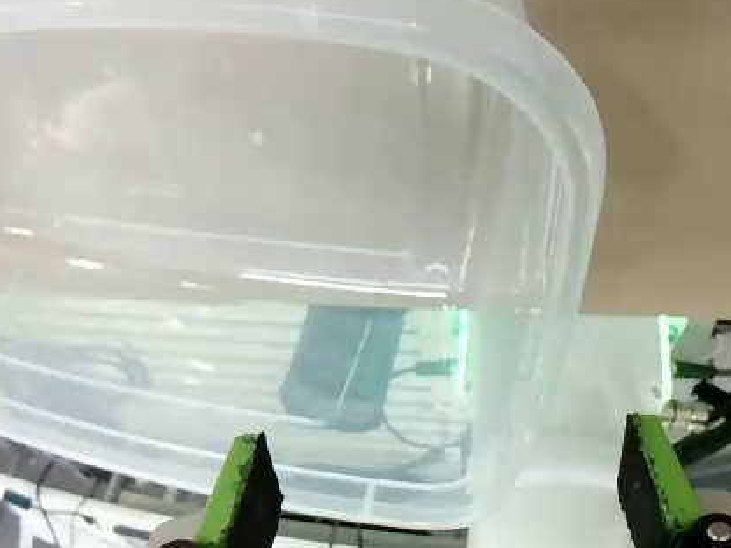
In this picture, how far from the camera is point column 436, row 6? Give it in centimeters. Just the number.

8.4

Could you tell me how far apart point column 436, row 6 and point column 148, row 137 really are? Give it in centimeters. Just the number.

18.5

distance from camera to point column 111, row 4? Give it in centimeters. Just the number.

9.4

